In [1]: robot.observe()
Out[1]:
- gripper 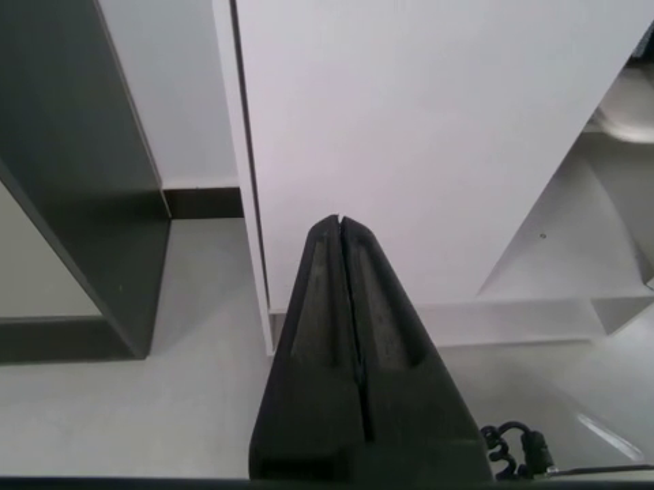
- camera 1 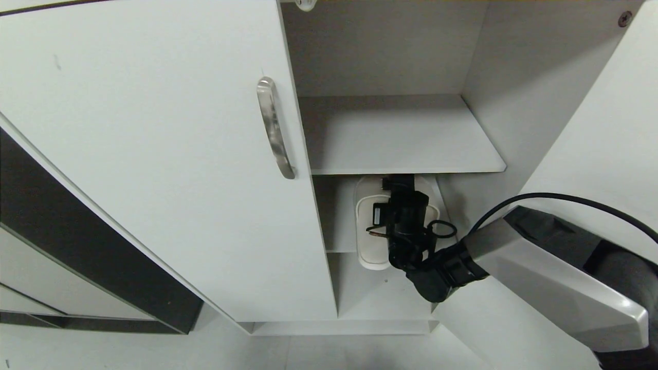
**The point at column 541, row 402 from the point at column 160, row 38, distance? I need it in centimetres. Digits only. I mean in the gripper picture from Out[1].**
61.4

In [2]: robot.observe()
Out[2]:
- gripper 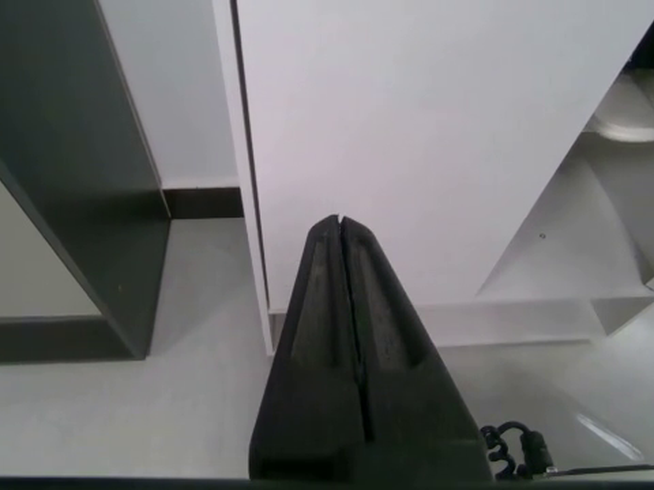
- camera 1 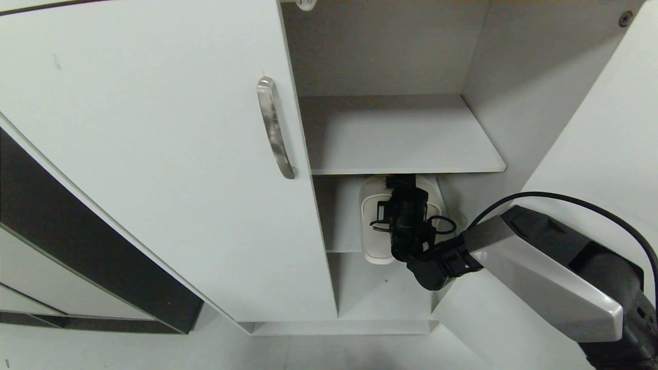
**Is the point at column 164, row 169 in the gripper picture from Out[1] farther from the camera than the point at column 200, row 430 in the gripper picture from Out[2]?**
Yes.

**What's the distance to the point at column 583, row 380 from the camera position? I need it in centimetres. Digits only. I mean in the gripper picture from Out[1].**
57.3

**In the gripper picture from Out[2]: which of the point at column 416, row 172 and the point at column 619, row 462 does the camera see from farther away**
point at column 619, row 462

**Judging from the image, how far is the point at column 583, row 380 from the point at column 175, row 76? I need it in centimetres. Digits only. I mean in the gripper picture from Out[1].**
62.3

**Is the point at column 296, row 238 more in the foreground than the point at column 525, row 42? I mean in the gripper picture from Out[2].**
No.

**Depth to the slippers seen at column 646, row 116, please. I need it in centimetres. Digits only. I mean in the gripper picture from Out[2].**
35.7

